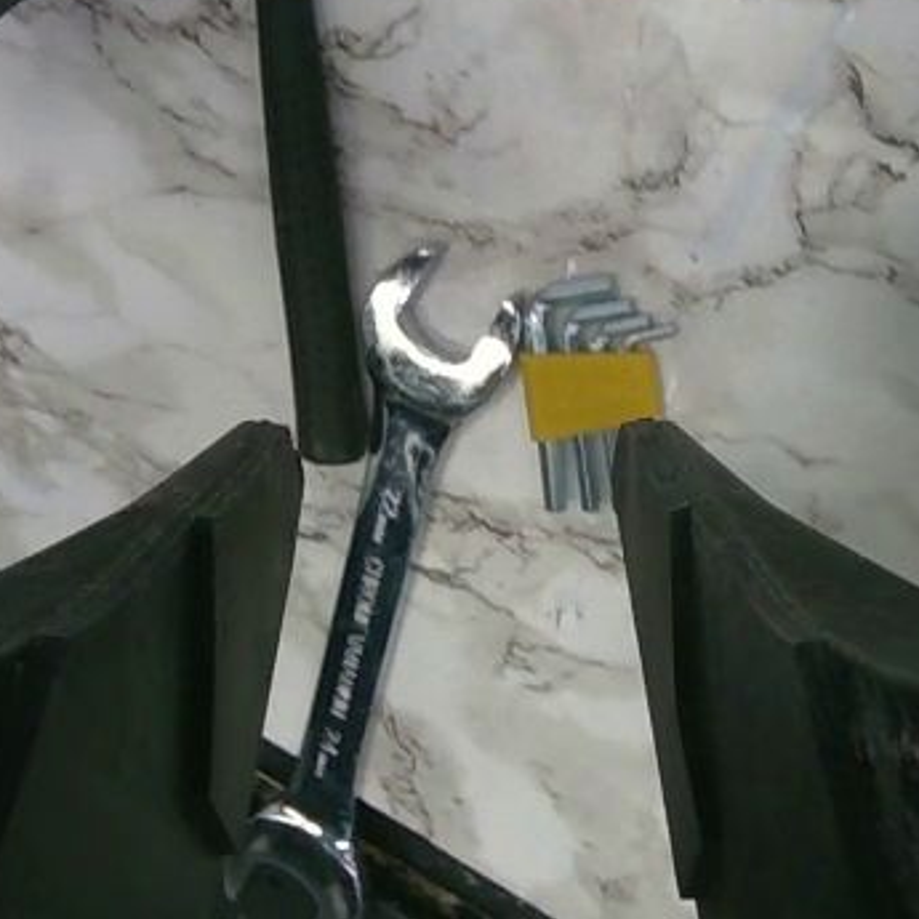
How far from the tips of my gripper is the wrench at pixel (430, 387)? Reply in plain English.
My estimate: 12.6 centimeters.
